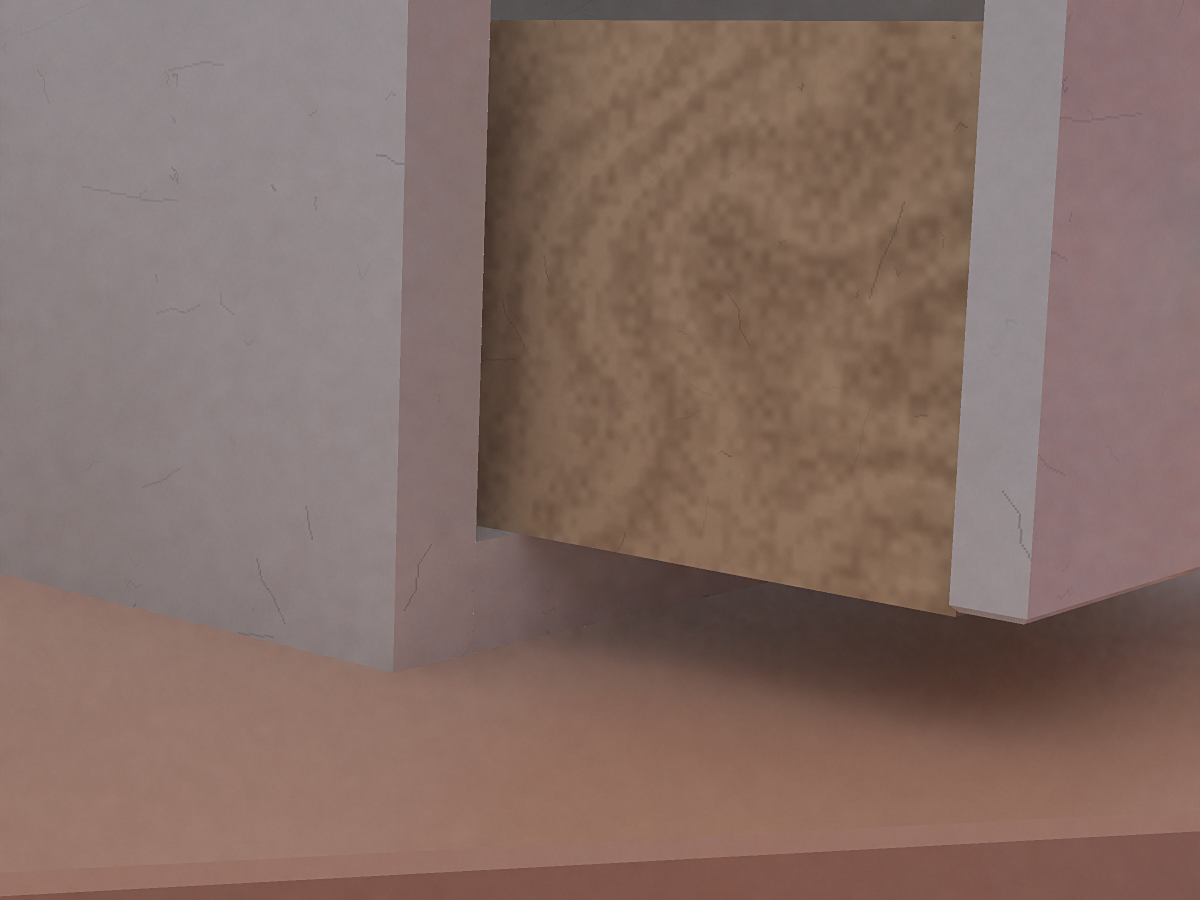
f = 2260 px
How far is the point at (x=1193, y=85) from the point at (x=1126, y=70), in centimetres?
2.1 centimetres
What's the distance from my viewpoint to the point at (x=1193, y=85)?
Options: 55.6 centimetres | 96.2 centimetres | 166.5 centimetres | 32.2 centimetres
32.2 centimetres
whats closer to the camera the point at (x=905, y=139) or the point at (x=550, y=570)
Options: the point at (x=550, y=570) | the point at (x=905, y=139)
the point at (x=905, y=139)
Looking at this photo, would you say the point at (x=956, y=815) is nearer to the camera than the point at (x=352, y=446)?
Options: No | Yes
Yes
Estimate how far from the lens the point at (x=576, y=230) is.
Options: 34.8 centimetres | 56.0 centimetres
34.8 centimetres
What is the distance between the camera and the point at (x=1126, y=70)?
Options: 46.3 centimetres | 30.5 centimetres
30.5 centimetres
